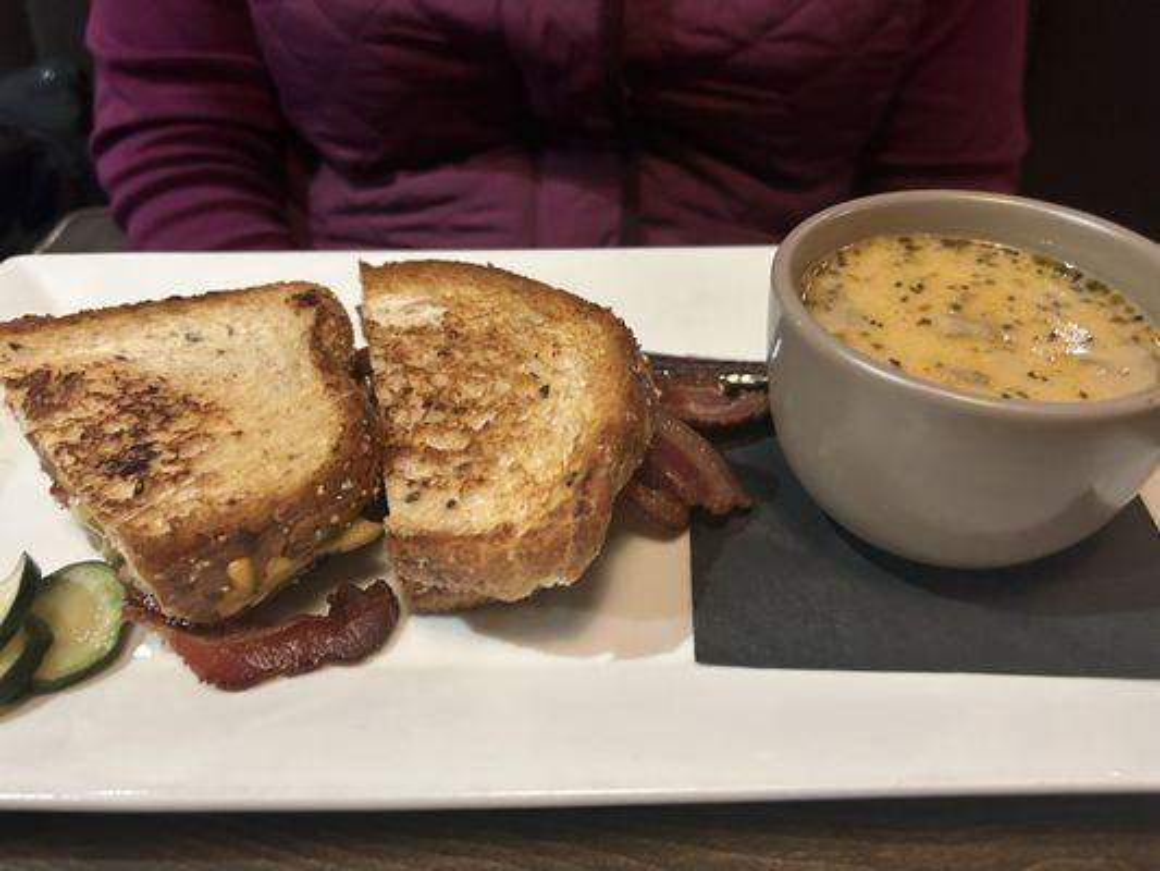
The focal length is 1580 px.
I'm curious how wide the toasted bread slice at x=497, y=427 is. 3.0 inches
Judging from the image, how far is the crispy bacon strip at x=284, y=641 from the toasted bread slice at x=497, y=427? 3.3 inches
